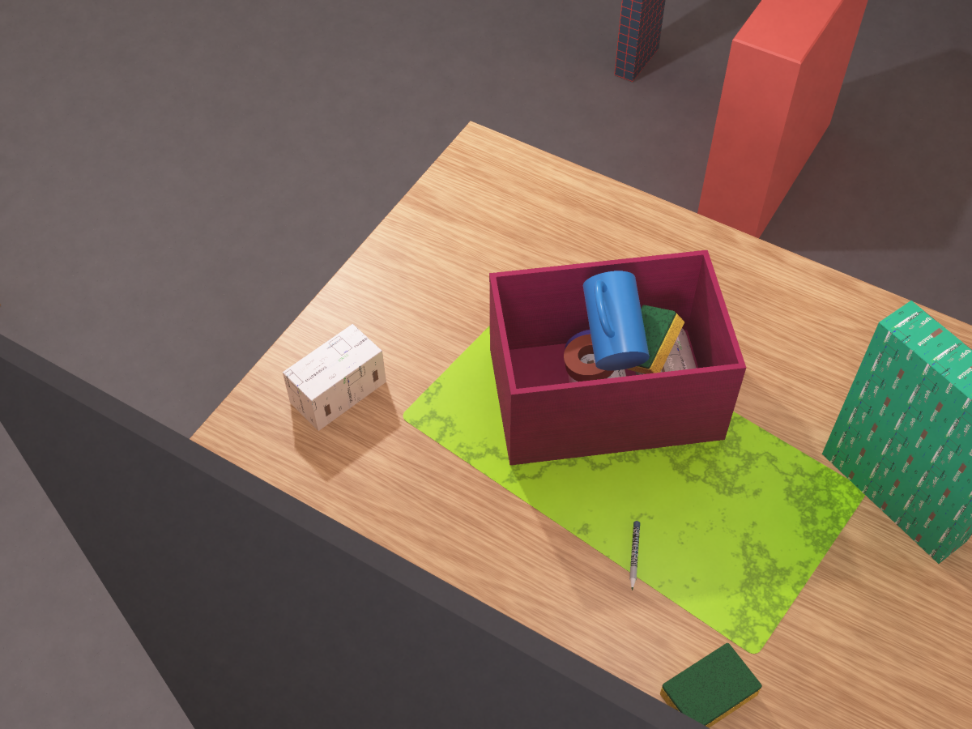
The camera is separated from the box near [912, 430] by 1.39 meters.
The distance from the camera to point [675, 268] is 1.59 meters.
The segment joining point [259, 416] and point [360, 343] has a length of 0.18 meters.
